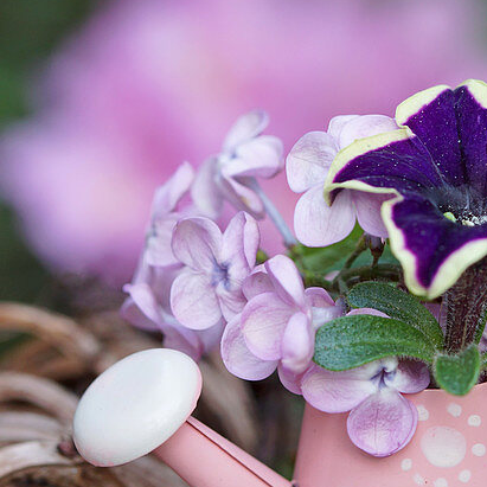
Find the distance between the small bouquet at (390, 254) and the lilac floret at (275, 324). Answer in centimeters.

About 2.9 centimeters.

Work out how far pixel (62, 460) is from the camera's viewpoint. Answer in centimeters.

About 31.6 centimeters.

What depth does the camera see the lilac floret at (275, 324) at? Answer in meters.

About 0.276 meters.

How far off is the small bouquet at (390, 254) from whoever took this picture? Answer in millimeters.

About 295 millimeters.

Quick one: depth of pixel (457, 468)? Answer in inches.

About 11.2 inches.

